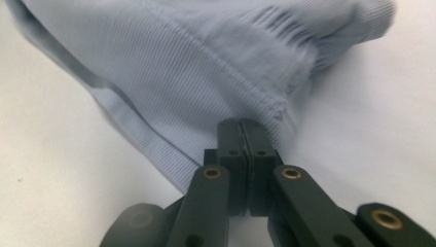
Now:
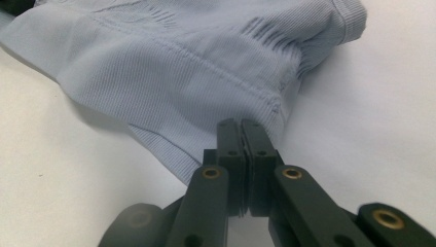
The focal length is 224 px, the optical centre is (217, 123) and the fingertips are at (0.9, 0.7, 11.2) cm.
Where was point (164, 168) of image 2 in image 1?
[162, 174]
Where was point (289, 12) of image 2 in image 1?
[309, 1]
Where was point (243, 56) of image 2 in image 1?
[251, 49]
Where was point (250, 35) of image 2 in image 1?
[263, 25]
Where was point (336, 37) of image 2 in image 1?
[358, 34]
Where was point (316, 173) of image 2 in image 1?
[322, 178]
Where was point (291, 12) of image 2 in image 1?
[311, 1]
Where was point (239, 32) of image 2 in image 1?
[250, 21]
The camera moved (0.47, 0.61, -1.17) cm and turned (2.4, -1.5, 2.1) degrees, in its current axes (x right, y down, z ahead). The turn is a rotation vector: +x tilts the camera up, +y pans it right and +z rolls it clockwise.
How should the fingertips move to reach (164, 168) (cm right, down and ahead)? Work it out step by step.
In image 1: (162, 174)
Lens distortion: small
Corrected for the turn = (162, 174) rotated by (-2.4, 1.5, -2.1) degrees = (170, 186)
Parallax in y = 186 − 168 = 18 px
Pixels from centre = 186 − 123 = 63 px
Depth = (focal length × move down − pixels from centre × move ahead) ÷ parallax = (224 × 0.61 − 63 × (-1.17)) ÷ 18 = (136.64 − (-73.71)) ÷ 18 = 210.35 ÷ 18 = 11.7 cm
Right of the camera = (x − centre x) × depth ÷ focal length = (164 − 217) × 11.7 ÷ 224 = -2.8 cm
Down from the camera = (y − centre y) × depth ÷ focal length = (168 − 123) × 11.7 ÷ 224 = 2.4 cm
Offset = (right, down, depth) − fingertips = (-2.8, 2.4, 11.7) − (0.9, 0.7, 11.2) = (-3.7, 1.7, 0.5) cm
Is that point where the fingertips would close? maybe
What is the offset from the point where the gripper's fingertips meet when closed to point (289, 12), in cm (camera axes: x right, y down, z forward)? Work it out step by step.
In image 1: (309, 1)
Lens distortion: small
Corrected for the turn = (309, 1) rotated by (-2.4, 1.5, -2.1) degrees = (309, 8)
Parallax in x = 309 − 289 = 20 px
Pixels from centre = 309 − 217 = 92 px
Depth = (focal length × move right − pixels from centre × move ahead) ÷ parallax = (224 × 0.47 − 92 × (-1.17)) ÷ 20 = (105.28 − (-107.64)) ÷ 20 = 212.92 ÷ 20 = 10.6 cm
Right of the camera = (x − centre x) × depth ÷ focal length = (289 − 217) × 10.6 ÷ 224 = 3.4 cm
Down from the camera = (y − centre y) × depth ÷ focal length = (12 − 123) × 10.6 ÷ 224 = -5.3 cm
Offset = (right, down, depth) − fingertips = (3.4, -5.3, 10.6) − (0.9, 0.7, 11.2) = (2.5, -6.0, -0.6) cm
Is that point where the fingertips would close? no
